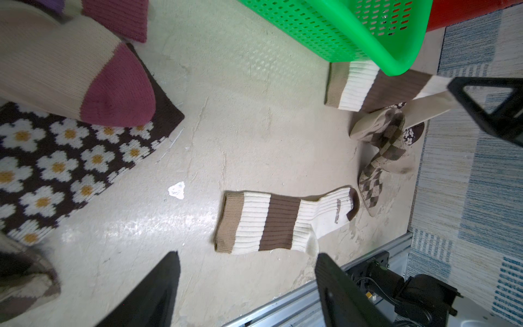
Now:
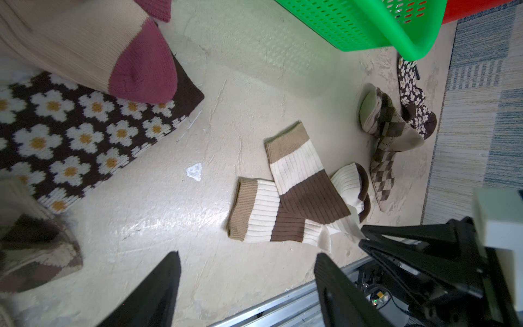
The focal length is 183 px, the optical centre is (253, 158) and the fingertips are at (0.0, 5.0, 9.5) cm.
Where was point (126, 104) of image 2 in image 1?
[101, 129]
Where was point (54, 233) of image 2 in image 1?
[27, 265]
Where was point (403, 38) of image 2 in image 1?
[382, 54]
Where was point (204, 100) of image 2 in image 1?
[184, 119]
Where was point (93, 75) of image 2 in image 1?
[63, 105]
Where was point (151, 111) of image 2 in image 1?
[128, 134]
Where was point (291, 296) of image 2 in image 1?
[279, 303]
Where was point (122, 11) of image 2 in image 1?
[92, 39]
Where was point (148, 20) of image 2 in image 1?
[120, 45]
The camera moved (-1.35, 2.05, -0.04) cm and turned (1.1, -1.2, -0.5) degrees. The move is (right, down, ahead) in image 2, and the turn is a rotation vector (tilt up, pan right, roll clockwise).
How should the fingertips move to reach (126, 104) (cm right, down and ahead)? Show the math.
Match in image 1: (101, 129)
Lens distortion: small
With the camera's turn undone = (101, 129) rotated by (-1.1, 1.2, 0.5) degrees = (108, 132)
Disparity in y = 132 - 104 = 28 px
Pixels from centre = 132 - 158 = -26 px
Depth = (focal length * move down - pixels from centre * move ahead) / disparity = (183 * 2.05 - (-26) * (-0.04)) / 28 = (375.15 - 1.04) / 28 = 374.11 / 28 = 13.4 cm
Right of the camera: about -9.3 cm
Down from the camera: about -3.7 cm
Offset = (right, down, depth) - fingertips = (-9.3, -3.7, 13.4) - (0.0, 5.0, 9.5) = (-9.3, -8.7, 3.9) cm
Between the fingers? no
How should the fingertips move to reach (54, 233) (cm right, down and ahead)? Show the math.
Match in image 1: (27, 265)
Lens distortion: small
With the camera's turn undone = (27, 265) rotated by (-1.1, 1.2, 0.5) degrees = (33, 265)
Disparity in y = 265 - 233 = 32 px
Pixels from centre = 265 - 158 = 107 px
Depth = (focal length * move down - pixels from centre * move ahead) / disparity = (183 * 2.05 - 107 * (-0.04)) / 32 = (375.15 - (-4.28)) / 32 = 379.43 / 32 = 11.9 cm
Right of the camera: about -13.0 cm
Down from the camera: about 4.6 cm
Offset = (right, down, depth) - fingertips = (-13.0, 4.6, 11.9) - (0.0, 5.0, 9.5) = (-13.0, -0.4, 2.4) cm
Between the fingers? no
